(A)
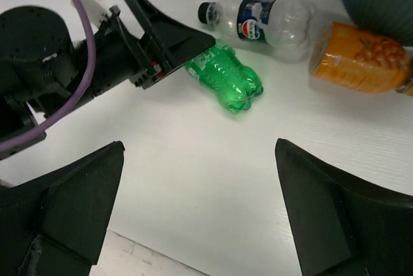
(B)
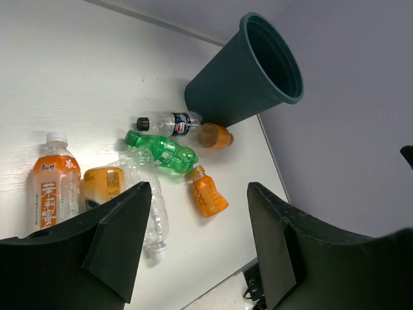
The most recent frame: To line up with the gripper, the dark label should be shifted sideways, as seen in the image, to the right.
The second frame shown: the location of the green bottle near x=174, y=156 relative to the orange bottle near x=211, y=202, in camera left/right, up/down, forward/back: 7.7 centimeters to the left, 10.2 centimeters up and 3.4 centimeters back
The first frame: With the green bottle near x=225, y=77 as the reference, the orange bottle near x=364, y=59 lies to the right in the picture.
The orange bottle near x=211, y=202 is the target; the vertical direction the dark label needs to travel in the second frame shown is down.
